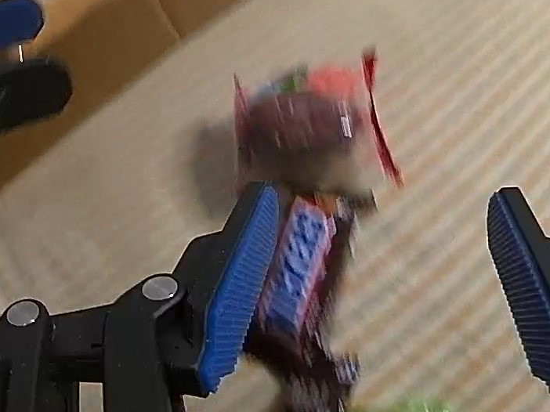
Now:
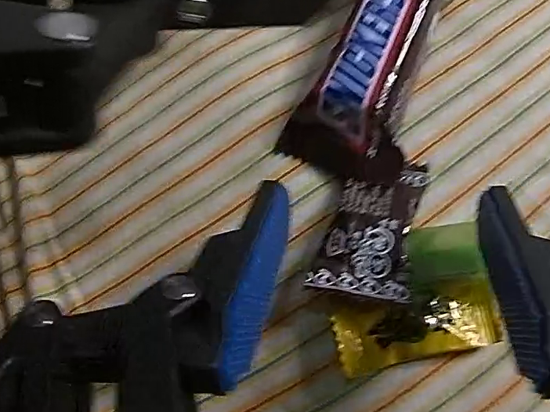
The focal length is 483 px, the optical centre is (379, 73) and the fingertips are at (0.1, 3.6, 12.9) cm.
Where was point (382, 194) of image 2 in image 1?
[319, 390]
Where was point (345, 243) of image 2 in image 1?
out of view
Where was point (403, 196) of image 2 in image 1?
[336, 392]
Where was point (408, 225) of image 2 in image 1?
out of view
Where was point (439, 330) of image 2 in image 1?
out of view
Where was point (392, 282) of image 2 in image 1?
out of view
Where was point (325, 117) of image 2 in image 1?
[268, 332]
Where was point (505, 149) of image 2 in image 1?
[425, 341]
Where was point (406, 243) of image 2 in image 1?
out of view
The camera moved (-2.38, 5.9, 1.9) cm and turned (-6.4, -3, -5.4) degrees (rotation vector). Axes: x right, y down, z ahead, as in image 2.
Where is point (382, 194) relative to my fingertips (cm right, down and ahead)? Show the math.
Same point in image 1: (319, 390)
Lens distortion: too large to triangulate
Depth ≈ 13.5 cm
Right of the camera = (x − centre x) × depth / focal length = (382 − 379) × 13.5 / 483 = 0.1 cm
Down from the camera = (y − centre y) × depth / focal length = (194 − 73) × 13.5 / 483 = 3.4 cm
From the fingertips = (right, down, depth) − fingertips = (0.1, 3.4, 13.5) − (0.1, 3.6, 12.9) = (0.0, -0.2, 0.6) cm
Would the fingertips close on that exact spot? maybe
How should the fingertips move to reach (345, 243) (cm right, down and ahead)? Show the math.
Same point in image 1: out of view, so can't triangulate
Depth ≈ 12.5 cm
Right of the camera ≈ -0.9 cm
Down from the camera ≈ 4.6 cm
From the fingertips = (right, down, depth) − fingertips = (-0.9, 4.6, 12.5) − (0.1, 3.6, 12.9) = (-1.0, 1.0, -0.4) cm
Would the fingertips close on that exact spot? yes
